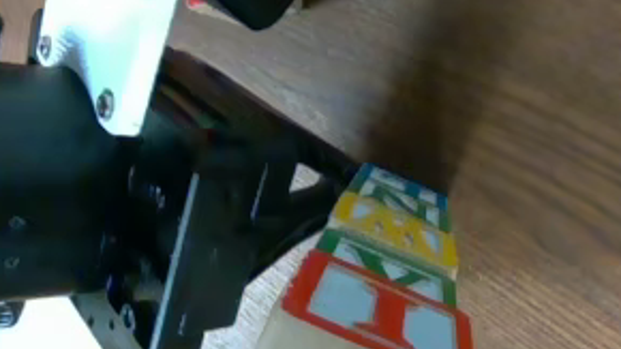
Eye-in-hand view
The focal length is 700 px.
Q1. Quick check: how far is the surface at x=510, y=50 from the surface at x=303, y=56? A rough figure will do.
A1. It's about 8 cm.

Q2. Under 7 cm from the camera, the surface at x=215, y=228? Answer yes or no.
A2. No

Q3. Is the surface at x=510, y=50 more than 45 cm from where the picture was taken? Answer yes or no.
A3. No

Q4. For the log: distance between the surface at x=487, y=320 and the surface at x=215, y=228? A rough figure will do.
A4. Around 11 cm.

